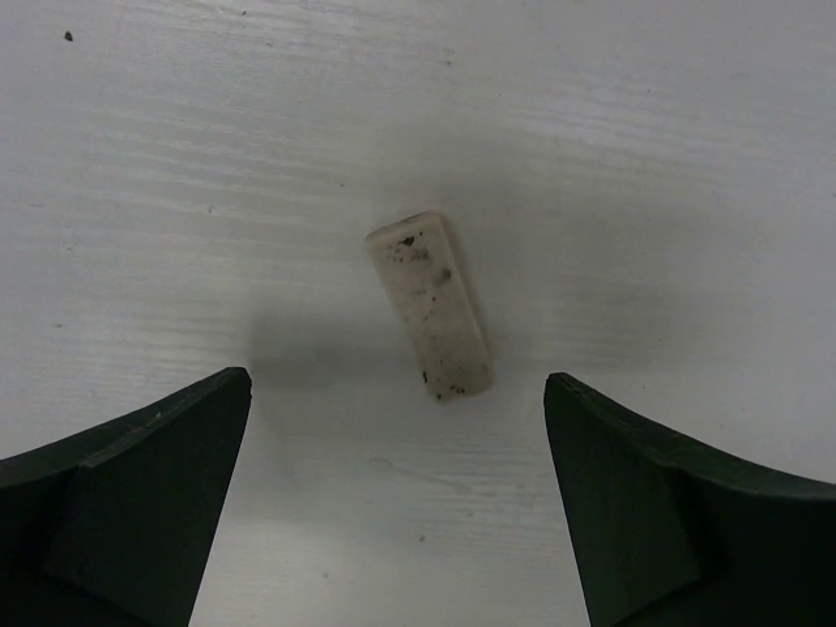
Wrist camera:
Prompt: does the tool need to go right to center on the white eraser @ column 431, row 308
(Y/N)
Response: Y.

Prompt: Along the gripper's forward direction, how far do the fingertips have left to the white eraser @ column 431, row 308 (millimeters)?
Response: 9 mm.

